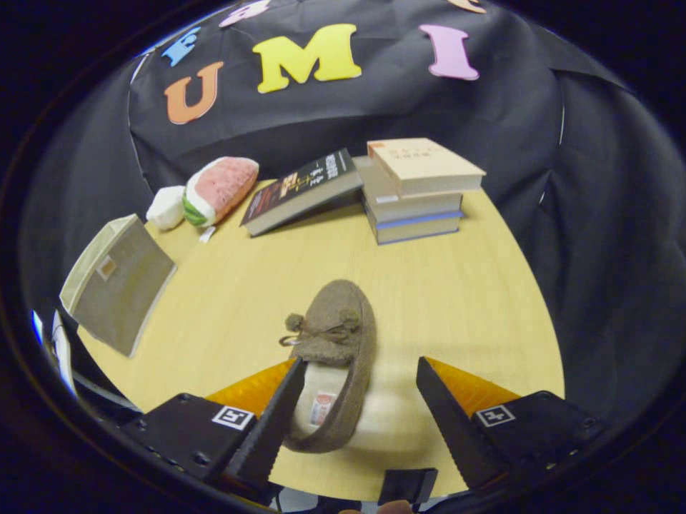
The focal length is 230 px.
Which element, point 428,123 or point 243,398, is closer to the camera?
point 243,398

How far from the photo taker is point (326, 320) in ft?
0.73

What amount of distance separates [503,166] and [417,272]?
2.225ft

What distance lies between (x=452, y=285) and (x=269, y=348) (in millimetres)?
269

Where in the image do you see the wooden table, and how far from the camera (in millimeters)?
[446, 300], 284 millimeters

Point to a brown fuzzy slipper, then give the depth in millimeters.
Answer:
[336,343], 197 millimeters

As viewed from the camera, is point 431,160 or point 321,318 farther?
point 431,160

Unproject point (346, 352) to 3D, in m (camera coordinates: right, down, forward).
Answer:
(0.002, 0.098, 0.190)

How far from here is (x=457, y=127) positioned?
0.56m

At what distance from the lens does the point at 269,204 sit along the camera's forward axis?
0.45 meters

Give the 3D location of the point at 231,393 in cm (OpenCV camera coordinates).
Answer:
(-6.1, 8.0, 8.8)

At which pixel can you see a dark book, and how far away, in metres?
[300,191], 0.419 metres

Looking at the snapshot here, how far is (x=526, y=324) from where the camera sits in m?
0.22

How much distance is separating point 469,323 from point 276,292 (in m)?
0.28

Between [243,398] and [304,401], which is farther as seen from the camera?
[304,401]

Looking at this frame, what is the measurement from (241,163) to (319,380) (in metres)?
0.66

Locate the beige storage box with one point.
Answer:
[118,282]

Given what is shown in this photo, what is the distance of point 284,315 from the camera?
0.991 feet

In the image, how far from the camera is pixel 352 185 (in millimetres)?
402

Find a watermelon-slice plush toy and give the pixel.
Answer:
[218, 189]

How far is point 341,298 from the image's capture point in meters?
0.25

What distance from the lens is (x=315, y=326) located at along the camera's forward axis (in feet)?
0.72
